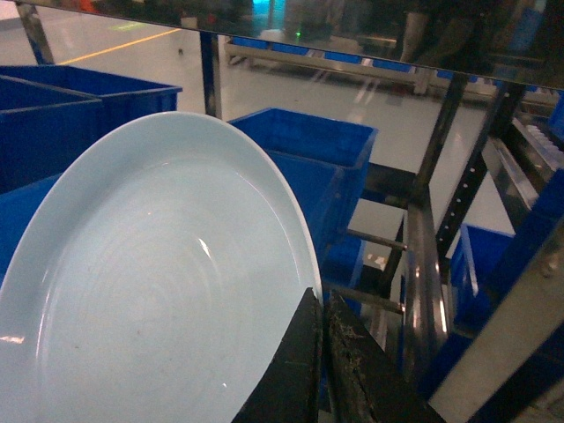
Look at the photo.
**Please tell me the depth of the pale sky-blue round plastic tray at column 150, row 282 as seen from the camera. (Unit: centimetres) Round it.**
~16 centimetres.

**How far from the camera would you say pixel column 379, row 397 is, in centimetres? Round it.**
~6 centimetres.

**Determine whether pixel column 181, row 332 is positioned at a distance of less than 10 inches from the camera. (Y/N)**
Y.

